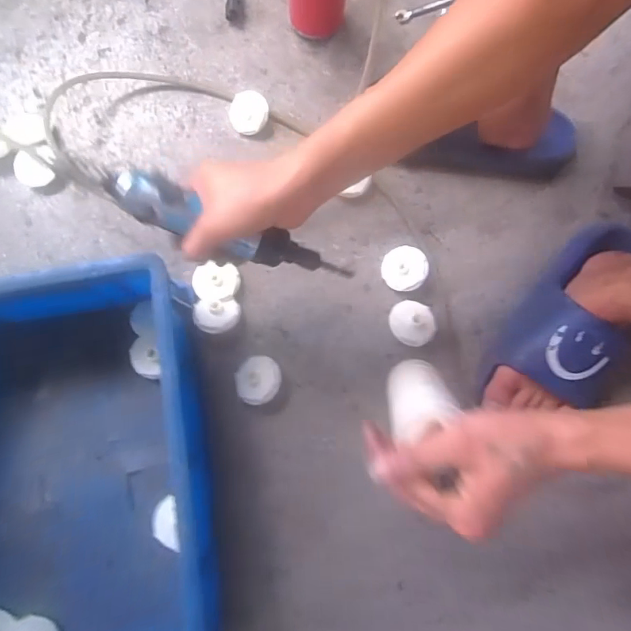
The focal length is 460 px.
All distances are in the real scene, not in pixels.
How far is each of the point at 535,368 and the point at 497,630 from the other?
28.5 centimetres

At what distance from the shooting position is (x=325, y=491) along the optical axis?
56.8cm

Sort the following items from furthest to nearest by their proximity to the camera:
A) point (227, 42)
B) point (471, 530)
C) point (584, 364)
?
1. point (227, 42)
2. point (584, 364)
3. point (471, 530)

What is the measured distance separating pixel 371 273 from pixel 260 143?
8.96 inches

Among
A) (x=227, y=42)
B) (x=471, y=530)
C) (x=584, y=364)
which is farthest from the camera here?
(x=227, y=42)

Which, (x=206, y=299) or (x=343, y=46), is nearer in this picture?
(x=206, y=299)

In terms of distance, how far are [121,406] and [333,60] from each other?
0.533 meters

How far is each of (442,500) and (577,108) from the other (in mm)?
584

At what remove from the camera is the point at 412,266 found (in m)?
0.556

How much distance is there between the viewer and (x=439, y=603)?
1.835 ft

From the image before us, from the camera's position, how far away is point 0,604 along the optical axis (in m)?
0.524

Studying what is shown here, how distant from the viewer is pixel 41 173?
567mm

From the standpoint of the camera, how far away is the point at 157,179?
363 mm

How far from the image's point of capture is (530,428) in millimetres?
335

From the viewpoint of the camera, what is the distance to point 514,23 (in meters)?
0.279

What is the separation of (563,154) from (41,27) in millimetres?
752

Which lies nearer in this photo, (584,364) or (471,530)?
(471,530)

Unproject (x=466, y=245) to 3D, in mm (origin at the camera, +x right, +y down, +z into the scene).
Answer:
(194, -96, 591)

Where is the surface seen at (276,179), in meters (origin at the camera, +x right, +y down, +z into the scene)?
(-0.029, -0.105, 0.332)

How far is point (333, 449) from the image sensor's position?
1.868 ft

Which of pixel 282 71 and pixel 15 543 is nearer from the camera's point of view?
pixel 15 543

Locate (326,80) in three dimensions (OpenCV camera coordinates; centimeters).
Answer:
(1.6, -33.3, 60.1)

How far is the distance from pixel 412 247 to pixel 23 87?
0.576 meters
